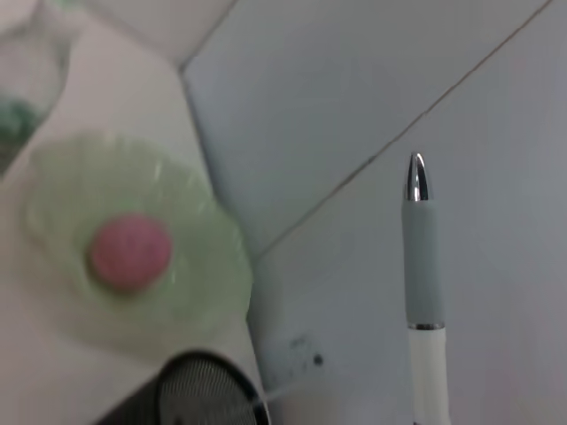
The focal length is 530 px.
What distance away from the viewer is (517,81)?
0.473 m

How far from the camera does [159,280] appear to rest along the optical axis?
49.2 centimetres

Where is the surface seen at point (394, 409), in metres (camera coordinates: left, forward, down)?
(-0.085, 0.439, 0.159)

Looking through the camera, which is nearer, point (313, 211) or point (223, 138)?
point (313, 211)

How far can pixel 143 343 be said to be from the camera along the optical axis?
1.431 feet

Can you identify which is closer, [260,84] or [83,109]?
[83,109]

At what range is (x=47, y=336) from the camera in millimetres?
378

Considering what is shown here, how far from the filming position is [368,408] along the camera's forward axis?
455mm

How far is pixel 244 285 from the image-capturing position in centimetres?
49.9

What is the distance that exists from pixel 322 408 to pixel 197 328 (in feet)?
0.441

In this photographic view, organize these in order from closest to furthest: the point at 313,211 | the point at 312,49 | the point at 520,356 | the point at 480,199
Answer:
the point at 520,356 → the point at 480,199 → the point at 313,211 → the point at 312,49

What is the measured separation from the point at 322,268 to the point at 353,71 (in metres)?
0.225

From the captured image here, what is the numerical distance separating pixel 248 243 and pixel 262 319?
9.6 centimetres

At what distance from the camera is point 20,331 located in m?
0.366

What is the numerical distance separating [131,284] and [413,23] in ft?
1.260

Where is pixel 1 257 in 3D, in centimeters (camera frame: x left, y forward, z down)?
(21.0, 39.5, 3.2)

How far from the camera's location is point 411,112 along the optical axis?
53.1 cm

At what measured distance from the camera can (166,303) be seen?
0.471 metres

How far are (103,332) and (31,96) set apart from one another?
0.591ft

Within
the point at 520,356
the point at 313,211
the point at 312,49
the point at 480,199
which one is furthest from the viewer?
the point at 312,49

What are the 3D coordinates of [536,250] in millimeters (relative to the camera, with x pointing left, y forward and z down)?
(-188, 413, 28)

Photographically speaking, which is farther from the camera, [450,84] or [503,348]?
[450,84]

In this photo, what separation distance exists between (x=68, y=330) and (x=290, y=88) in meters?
0.396
